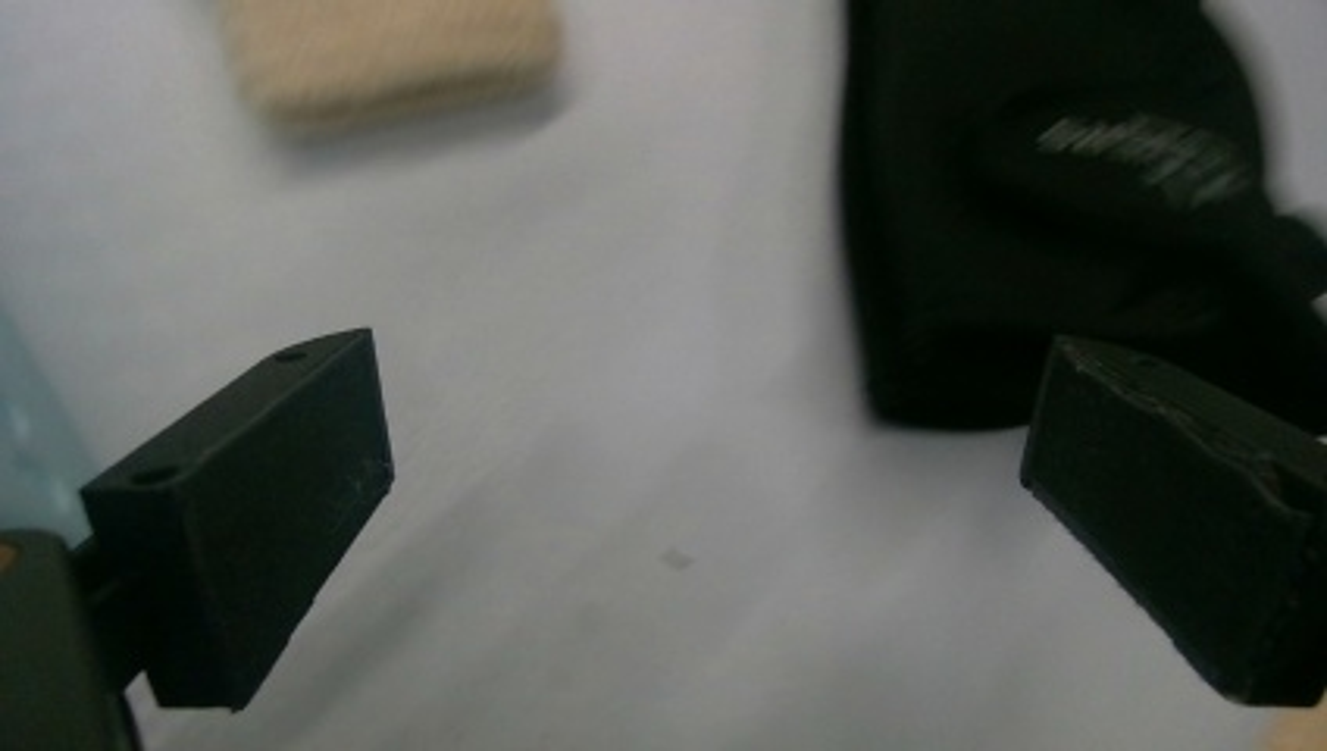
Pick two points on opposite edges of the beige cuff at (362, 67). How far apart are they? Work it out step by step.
Actual size ≈ 6.8 cm
Edge pixels: (230, 67), (555, 67)
Apparent size = 555 - 230 = 325 px
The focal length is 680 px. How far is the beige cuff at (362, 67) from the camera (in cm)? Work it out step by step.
Distance = focal length · actual size / apparent size = 680 · 6.8 / 325 = 14.2 cm
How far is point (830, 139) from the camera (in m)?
0.172
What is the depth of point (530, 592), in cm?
12.1
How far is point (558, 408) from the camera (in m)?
0.136
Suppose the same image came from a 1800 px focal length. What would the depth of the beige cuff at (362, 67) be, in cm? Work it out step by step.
Distance = focal length · actual size / apparent size = 1800 · 6.8 / 325 = 37.7 cm
